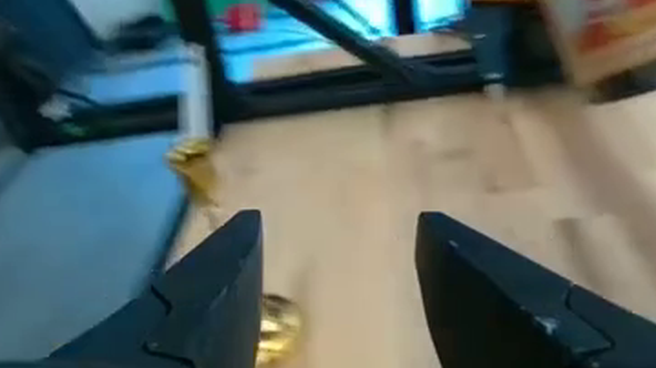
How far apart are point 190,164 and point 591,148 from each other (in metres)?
0.38

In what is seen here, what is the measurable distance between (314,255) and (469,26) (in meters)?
0.41

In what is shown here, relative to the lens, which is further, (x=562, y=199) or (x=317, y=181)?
(x=317, y=181)

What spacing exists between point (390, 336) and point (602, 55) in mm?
265

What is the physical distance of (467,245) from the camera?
0.09 metres

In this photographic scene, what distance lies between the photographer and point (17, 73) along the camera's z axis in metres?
0.68

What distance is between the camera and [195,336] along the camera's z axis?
0.205 feet

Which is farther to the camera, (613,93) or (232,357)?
(613,93)

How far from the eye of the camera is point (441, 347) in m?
0.10

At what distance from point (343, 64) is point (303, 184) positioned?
0.24m

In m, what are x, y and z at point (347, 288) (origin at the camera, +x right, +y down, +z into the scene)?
(0.014, 0.078, 0.458)

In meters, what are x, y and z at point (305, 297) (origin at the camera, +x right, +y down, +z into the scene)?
(-0.018, 0.086, 0.459)

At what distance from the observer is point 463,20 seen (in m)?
0.77

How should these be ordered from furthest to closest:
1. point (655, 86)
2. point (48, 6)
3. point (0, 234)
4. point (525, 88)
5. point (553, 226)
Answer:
1. point (48, 6)
2. point (0, 234)
3. point (525, 88)
4. point (553, 226)
5. point (655, 86)

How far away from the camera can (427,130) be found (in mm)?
617

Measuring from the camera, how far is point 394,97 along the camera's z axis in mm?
676

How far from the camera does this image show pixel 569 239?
18.05 inches

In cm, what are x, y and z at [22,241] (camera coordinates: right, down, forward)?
(-106.5, 20.0, 201.6)

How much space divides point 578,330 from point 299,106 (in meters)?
0.64

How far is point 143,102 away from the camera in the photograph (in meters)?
0.76

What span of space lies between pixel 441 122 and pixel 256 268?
551 mm

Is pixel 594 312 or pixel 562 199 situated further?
pixel 562 199

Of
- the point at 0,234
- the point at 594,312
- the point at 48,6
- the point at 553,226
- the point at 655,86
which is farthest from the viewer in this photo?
the point at 48,6
